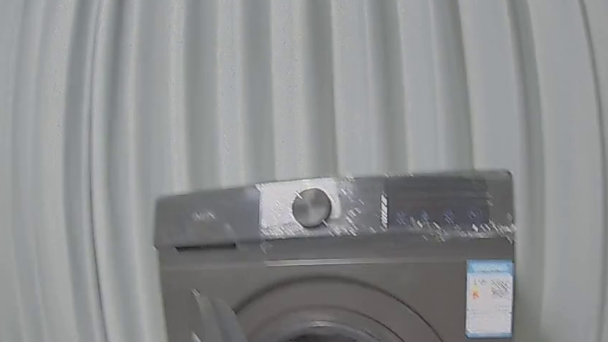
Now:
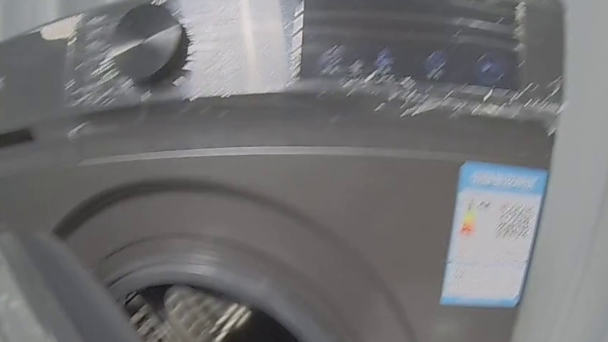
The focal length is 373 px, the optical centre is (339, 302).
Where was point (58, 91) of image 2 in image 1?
[256, 224]
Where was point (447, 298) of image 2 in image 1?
[470, 333]
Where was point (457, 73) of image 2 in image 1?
[459, 219]
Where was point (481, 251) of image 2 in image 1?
[484, 306]
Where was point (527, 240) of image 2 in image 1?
[509, 298]
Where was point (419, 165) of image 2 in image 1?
[446, 264]
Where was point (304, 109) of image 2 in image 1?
[389, 240]
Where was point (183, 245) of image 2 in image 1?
[317, 312]
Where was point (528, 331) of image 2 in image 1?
out of view
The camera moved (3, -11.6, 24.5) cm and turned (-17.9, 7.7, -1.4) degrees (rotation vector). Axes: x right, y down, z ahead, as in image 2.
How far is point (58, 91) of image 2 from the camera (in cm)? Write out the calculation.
Same point in image 1: (256, 224)
Lens distortion: too large to triangulate
Depth by eye ≈ 23.1 cm
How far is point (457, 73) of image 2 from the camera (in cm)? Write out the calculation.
Same point in image 1: (459, 219)
Lens distortion: too large to triangulate
Depth by eye ≈ 21.5 cm
